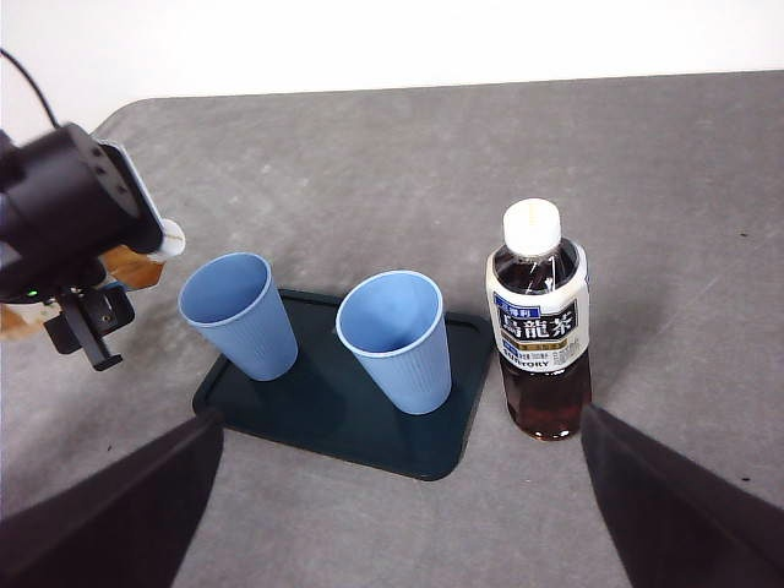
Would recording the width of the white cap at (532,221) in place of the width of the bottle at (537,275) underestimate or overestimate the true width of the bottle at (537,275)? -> Underestimate
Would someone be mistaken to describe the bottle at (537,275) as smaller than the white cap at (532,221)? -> Yes
